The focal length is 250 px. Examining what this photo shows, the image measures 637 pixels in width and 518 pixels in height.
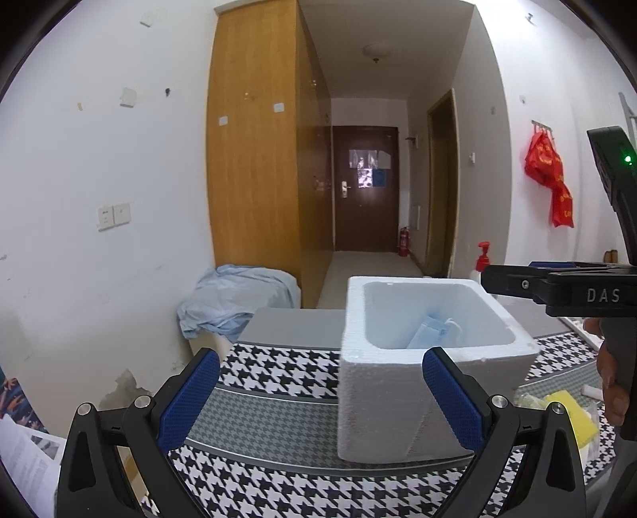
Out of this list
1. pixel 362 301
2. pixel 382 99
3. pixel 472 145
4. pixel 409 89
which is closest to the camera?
pixel 362 301

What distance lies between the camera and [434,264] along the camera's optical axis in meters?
2.727

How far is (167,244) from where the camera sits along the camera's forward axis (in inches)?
41.01

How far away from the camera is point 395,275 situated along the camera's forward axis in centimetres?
291.2

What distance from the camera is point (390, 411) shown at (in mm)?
176

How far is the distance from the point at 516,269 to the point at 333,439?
26.7 centimetres

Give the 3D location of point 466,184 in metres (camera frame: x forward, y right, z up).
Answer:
(1.644, 1.186, 0.758)

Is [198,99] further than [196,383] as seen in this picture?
Yes

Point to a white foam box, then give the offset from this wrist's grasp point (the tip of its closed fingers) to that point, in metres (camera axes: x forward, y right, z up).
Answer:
[417, 382], offset (0.031, 0.073, -0.044)

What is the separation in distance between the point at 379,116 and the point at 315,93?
1.920 metres

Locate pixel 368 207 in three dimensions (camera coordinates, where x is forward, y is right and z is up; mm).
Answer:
(3699, 745, 1088)

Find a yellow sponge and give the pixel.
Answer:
(573, 414)

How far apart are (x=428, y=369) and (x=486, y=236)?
1735 mm

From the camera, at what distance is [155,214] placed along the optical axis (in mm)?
938

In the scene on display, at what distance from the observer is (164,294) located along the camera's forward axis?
1.038 m

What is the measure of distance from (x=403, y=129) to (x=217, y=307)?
367.6 centimetres

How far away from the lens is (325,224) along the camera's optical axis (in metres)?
2.732

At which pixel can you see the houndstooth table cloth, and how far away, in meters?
(278, 366), 0.391 meters

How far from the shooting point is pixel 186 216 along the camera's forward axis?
1.183 metres
